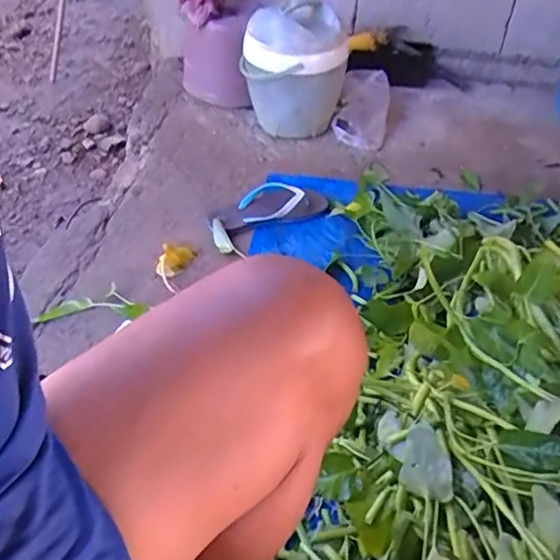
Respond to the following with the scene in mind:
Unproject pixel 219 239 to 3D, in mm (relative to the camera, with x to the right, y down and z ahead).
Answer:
(-115, -77, 1095)

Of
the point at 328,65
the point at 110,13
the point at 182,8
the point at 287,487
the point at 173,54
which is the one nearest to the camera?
the point at 287,487

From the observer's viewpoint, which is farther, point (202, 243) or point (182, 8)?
point (182, 8)

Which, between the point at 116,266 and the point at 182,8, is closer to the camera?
the point at 116,266

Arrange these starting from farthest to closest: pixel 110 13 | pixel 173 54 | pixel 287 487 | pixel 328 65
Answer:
pixel 110 13 → pixel 173 54 → pixel 328 65 → pixel 287 487

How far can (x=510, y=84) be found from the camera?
154.9cm

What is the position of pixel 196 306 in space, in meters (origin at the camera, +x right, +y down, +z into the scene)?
(-0.056, 0.018, 0.387)

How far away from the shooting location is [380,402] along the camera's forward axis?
790mm

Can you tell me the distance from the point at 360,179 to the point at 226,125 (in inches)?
14.49

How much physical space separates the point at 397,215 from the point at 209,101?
61.9 centimetres

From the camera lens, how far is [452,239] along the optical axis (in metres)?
1.060

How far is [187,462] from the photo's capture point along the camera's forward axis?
1.107 ft

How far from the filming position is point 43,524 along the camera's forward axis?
30.9cm

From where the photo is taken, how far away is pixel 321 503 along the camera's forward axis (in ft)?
2.431

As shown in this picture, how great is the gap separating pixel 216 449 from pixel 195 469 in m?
0.018

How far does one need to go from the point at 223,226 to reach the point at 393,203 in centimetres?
33.6

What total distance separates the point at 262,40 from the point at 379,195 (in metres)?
0.410

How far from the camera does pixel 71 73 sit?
213.7cm

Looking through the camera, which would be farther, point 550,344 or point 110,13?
point 110,13

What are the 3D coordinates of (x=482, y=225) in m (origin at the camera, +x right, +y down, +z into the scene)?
(0.407, -0.110, 1.153)

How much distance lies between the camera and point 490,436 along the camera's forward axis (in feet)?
2.162

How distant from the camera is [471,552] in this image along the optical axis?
571 mm

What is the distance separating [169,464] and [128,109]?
1759 mm
